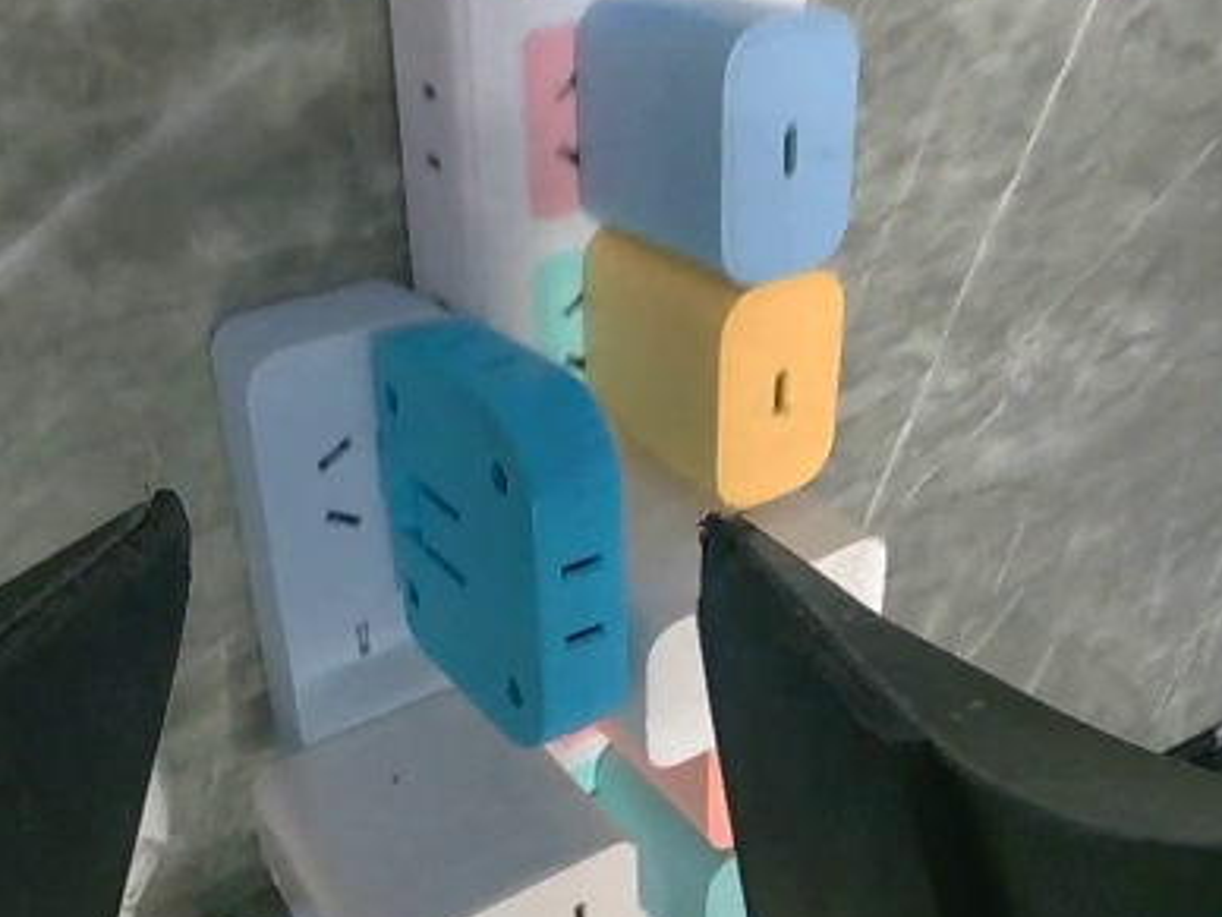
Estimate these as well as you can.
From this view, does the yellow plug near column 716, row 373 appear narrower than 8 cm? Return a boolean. true
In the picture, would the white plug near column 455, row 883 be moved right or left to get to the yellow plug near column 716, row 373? right
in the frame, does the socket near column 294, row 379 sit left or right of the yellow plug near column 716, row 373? left
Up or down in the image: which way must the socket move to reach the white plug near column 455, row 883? down
